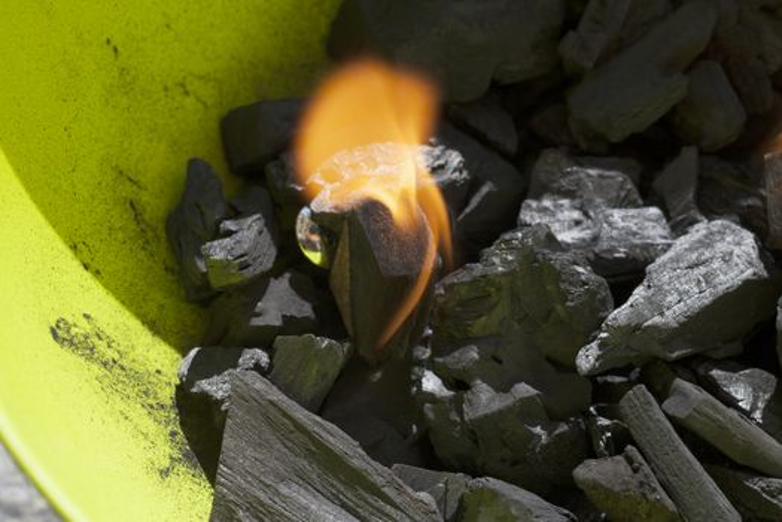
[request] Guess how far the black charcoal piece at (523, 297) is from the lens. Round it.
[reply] Roughly 22 in
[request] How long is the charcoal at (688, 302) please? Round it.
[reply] Roughly 3 in
